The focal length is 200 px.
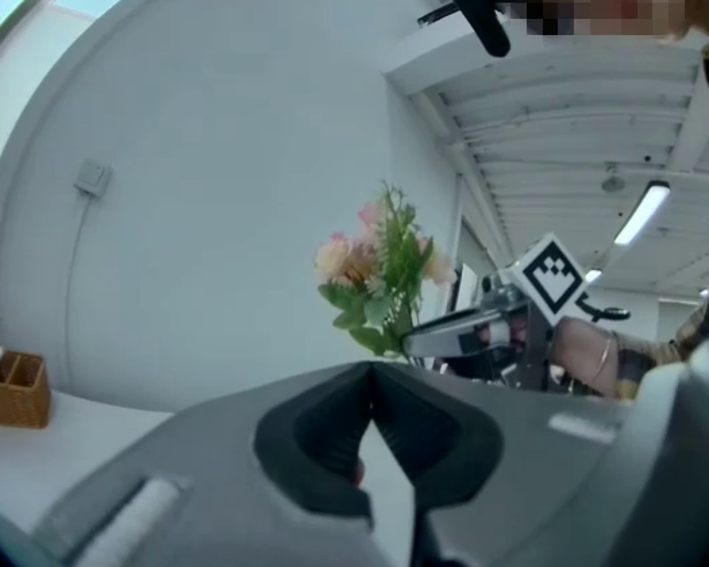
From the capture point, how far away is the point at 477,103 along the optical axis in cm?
101.6

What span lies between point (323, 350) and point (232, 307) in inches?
16.97

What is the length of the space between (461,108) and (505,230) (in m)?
2.43

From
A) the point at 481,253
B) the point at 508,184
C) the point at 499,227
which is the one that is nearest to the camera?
the point at 508,184

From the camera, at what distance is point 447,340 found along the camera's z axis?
0.652ft

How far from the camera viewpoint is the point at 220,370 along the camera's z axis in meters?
0.60

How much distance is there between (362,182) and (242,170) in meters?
0.54

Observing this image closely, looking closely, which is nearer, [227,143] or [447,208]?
[227,143]

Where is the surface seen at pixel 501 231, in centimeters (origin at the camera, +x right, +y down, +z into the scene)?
(230.1, -77.6, 267.6)

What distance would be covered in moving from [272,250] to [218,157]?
347 millimetres

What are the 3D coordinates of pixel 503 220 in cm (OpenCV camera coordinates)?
(224.8, -91.4, 255.2)

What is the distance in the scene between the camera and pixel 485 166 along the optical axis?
1654 millimetres

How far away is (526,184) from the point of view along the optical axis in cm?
164.6

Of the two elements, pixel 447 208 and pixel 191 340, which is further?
pixel 447 208

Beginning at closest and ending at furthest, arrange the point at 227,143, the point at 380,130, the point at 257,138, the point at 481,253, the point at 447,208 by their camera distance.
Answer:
1. the point at 227,143
2. the point at 257,138
3. the point at 380,130
4. the point at 447,208
5. the point at 481,253

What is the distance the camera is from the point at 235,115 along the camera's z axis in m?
0.48

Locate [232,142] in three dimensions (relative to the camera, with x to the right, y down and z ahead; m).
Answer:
(-0.390, -0.435, 0.499)

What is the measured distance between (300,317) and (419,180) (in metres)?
1.12

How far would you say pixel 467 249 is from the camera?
8.414ft

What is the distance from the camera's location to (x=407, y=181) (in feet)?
3.65

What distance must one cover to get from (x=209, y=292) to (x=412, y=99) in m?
1.57

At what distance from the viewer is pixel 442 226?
150.9cm

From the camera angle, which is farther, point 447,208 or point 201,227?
point 447,208
